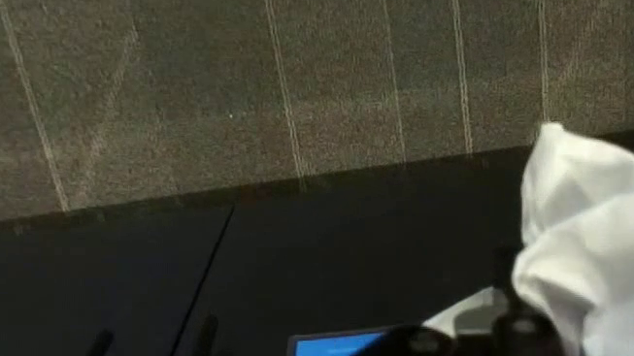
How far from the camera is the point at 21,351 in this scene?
60.9cm

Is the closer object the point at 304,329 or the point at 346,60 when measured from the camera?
the point at 304,329

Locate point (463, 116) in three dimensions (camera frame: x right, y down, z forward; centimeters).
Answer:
(19.4, -8.1, 92.5)

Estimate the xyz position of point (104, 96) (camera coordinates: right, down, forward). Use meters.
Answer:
(-0.263, -0.102, 0.945)

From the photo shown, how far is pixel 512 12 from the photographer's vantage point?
87.9 centimetres

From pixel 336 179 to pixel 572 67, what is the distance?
1.132 ft

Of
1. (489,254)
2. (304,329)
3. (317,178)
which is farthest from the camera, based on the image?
(317,178)

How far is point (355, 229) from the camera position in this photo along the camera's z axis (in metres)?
0.738

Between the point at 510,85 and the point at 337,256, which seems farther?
the point at 510,85

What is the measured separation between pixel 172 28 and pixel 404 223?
1.297ft

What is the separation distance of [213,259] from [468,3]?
444 millimetres

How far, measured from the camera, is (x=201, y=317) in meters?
0.607

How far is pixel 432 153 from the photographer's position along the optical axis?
0.944 metres

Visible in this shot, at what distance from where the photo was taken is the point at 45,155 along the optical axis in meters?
0.974

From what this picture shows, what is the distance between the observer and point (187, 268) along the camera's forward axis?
2.356 ft

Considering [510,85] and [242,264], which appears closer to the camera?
[242,264]

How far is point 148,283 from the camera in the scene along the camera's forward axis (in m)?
0.699

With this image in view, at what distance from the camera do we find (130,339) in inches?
23.35

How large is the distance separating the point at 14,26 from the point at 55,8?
5.7cm

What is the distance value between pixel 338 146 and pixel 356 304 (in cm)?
39.5

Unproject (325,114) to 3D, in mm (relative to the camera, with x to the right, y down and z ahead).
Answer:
(13, -82, 935)

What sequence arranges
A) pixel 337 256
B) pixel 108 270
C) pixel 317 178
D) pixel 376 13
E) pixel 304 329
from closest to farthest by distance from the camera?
pixel 304 329 → pixel 337 256 → pixel 108 270 → pixel 376 13 → pixel 317 178

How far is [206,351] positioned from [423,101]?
0.523 metres
